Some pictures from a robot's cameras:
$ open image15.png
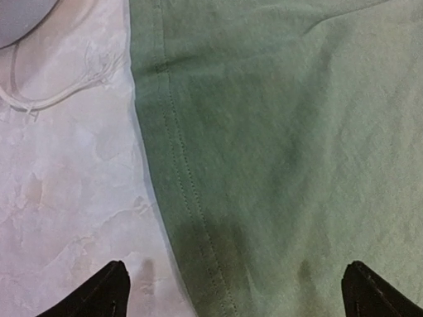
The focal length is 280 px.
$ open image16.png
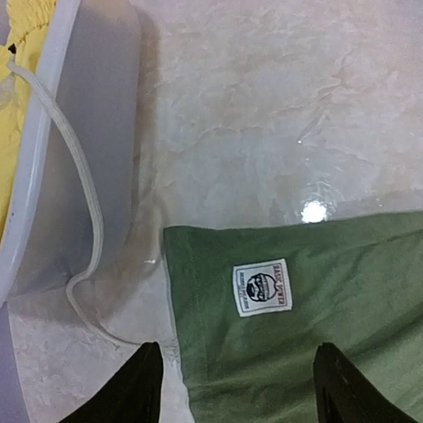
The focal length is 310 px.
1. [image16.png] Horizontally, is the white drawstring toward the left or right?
Left
